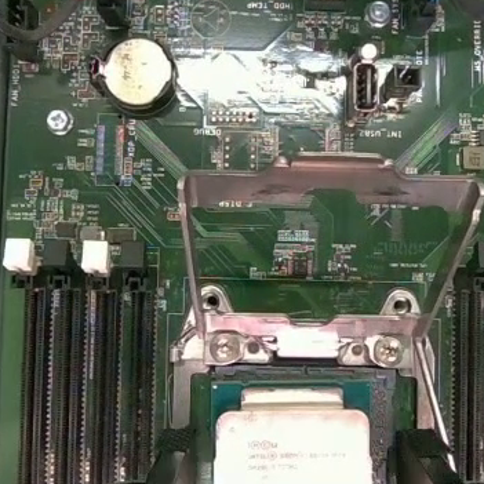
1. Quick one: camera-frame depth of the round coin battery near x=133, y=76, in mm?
Approximately 159mm.
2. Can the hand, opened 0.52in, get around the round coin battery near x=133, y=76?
nope
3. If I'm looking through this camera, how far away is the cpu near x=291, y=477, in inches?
It's 5.8in away.
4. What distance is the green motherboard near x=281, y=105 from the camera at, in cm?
Somewhere near 16.5cm.
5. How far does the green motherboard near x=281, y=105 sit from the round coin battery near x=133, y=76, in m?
It comes to 0.045m.
